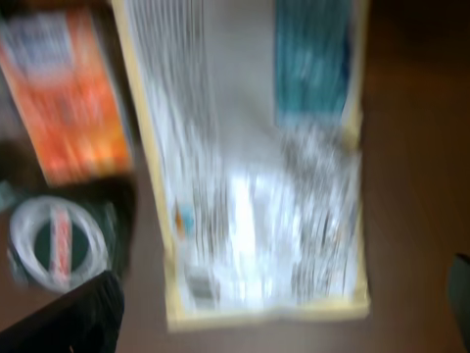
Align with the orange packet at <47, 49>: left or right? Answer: left
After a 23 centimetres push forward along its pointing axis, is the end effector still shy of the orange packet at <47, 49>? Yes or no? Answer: No.
